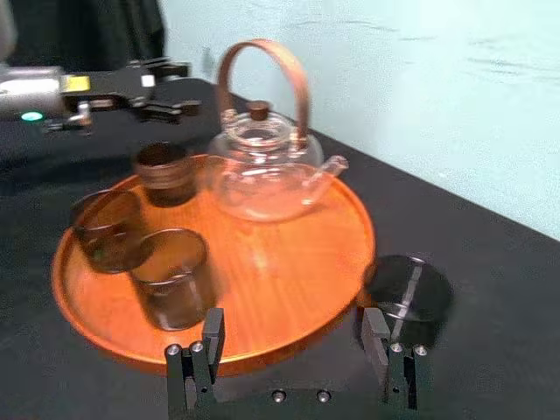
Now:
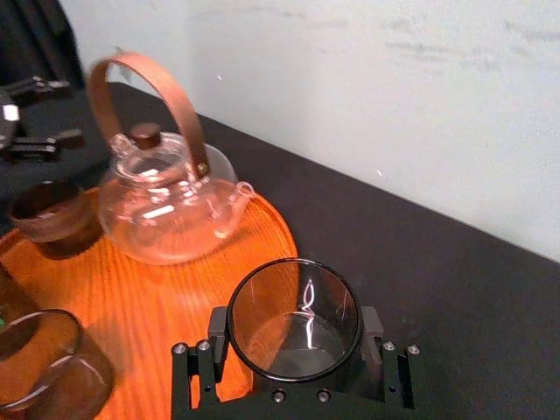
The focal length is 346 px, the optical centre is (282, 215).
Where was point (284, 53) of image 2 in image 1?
[370, 61]
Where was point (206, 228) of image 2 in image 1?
[295, 194]
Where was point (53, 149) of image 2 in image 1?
[180, 112]
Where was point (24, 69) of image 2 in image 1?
[119, 59]
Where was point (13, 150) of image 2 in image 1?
[147, 110]
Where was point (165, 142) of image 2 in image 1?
[269, 119]
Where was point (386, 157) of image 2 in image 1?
[452, 160]
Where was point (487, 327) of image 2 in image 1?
[541, 308]
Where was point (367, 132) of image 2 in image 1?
[438, 136]
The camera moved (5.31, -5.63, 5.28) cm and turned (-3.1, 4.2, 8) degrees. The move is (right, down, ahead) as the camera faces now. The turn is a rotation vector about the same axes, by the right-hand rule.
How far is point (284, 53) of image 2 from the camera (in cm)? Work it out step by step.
Match in image 1: (370, 61)
Lens distortion: small
With the camera's turn undone = (370, 61) rotated by (3.1, -4.2, -8) degrees = (322, 31)
Parallax in x = 322 - 284 = 38 px
Pixels from centre = 322 - 282 = 40 px
Depth = (focal length * move right - pixels from centre * move ahead) / parallax = (346 * 5.31 - 40 * 5.28) / 38 = (1837.26 - 211.2) / 38 = 1626.06 / 38 = 42.8 cm
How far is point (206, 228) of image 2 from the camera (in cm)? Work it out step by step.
Match in image 1: (295, 194)
Lens distortion: small
With the camera's turn undone = (295, 194) rotated by (3.1, -4.2, -8) degrees = (265, 175)
Parallax in x = 265 - 206 = 59 px
Pixels from centre = 265 - 282 = -17 px
Depth = (focal length * move right - pixels from centre * move ahead) / parallax = (346 * 5.31 - (-17) * 5.28) / 59 = (1837.26 - (-89.76)) / 59 = 1927.02 / 59 = 32.7 cm
